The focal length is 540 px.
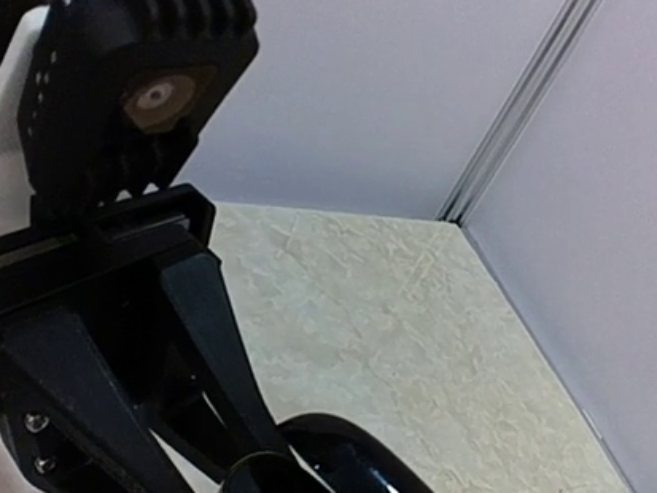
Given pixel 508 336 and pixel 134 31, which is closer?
pixel 134 31

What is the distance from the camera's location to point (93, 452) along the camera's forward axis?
107 mm

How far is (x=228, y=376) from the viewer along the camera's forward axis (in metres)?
0.13

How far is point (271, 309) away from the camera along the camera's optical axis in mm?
535

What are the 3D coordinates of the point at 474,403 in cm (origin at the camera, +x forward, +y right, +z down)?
(53.1, 14.9, 16.3)

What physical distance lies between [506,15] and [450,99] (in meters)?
0.14

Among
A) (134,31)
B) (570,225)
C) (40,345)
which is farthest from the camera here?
(570,225)

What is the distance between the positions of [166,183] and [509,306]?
64.1 cm

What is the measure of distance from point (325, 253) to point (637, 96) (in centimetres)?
42.1

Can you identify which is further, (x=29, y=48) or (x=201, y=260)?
(x=201, y=260)

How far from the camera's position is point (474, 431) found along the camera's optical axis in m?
0.50

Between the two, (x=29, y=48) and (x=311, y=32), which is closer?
(x=29, y=48)

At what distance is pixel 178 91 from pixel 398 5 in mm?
559

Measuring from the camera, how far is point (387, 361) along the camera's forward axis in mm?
537

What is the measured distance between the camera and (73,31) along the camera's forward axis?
0.07 metres

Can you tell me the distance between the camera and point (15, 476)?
0.32 metres

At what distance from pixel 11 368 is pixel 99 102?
6.4 centimetres

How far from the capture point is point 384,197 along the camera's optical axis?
31.25 inches

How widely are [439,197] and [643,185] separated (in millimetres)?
339

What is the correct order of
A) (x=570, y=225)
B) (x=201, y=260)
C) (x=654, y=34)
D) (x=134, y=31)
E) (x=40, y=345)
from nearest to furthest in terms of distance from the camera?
1. (x=134, y=31)
2. (x=40, y=345)
3. (x=201, y=260)
4. (x=654, y=34)
5. (x=570, y=225)

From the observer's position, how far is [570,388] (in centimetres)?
61.8

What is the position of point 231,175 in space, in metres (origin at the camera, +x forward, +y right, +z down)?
(0.682, -0.124, -0.089)

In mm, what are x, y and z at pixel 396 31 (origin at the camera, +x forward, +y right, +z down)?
(605, 77, -255)
